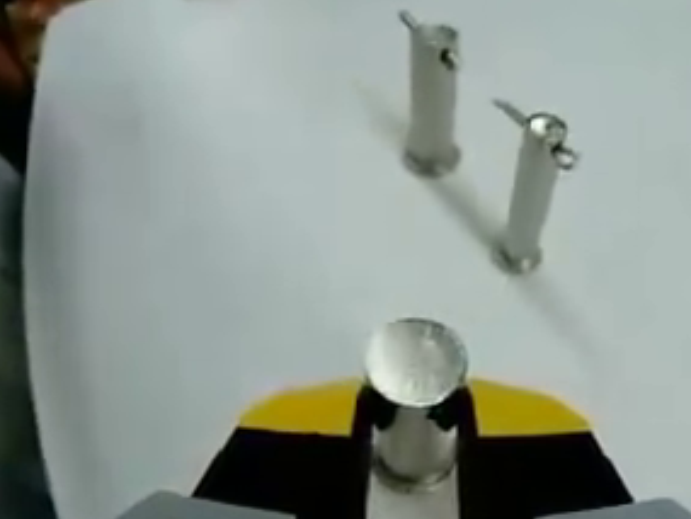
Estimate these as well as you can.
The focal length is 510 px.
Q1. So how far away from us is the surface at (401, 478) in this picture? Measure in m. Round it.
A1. about 0.14 metres

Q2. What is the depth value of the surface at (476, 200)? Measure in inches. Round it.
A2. about 8 inches

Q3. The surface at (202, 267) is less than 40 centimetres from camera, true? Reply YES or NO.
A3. YES

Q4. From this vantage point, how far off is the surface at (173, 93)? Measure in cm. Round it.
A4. about 29 centimetres

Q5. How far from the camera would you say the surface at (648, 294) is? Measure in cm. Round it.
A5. about 17 centimetres

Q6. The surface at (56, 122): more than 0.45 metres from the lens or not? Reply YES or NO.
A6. NO

